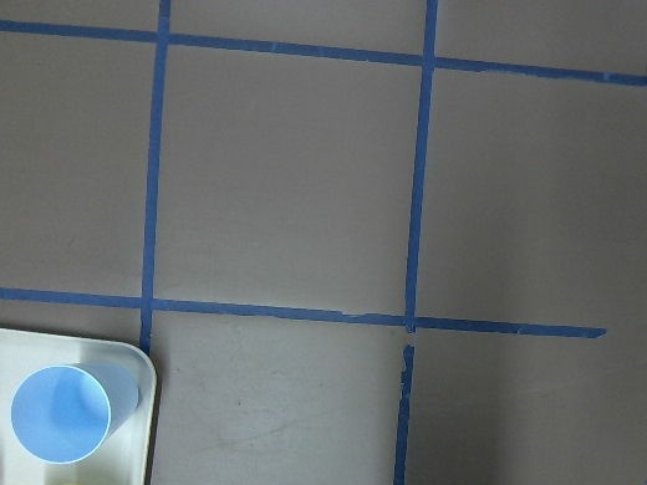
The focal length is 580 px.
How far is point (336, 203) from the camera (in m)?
0.526
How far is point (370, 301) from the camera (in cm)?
53.0
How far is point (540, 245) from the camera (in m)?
0.536
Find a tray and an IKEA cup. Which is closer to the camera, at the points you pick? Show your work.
Tray: pixel (112, 471), depth ≈ 52.2 cm
IKEA cup: pixel (69, 407), depth ≈ 46.9 cm
Comparison: 46.9 < 52.2
Closer to the camera: IKEA cup
